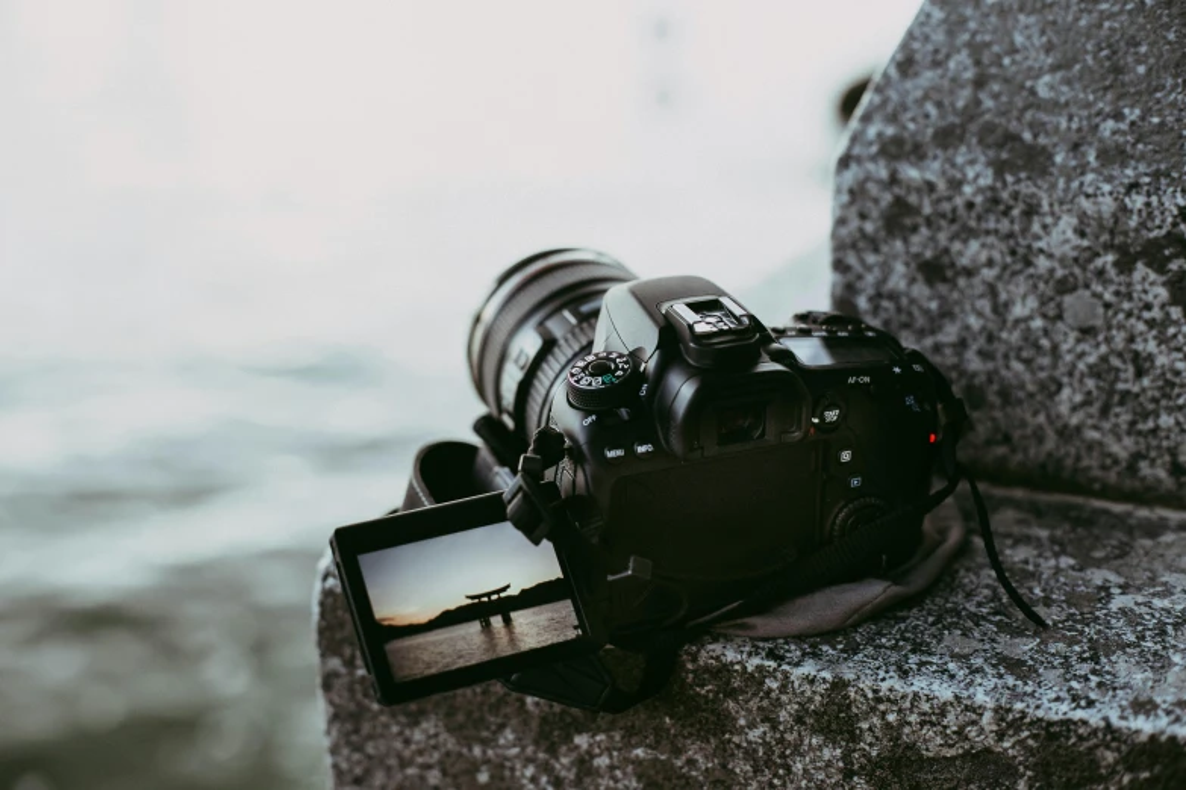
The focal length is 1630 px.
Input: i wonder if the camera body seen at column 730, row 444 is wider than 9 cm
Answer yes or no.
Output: Yes.
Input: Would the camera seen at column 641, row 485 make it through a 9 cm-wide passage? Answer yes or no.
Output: No.
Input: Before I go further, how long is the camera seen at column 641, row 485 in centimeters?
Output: 20.5 cm.
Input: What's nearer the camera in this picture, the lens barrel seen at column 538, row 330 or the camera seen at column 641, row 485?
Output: The camera.
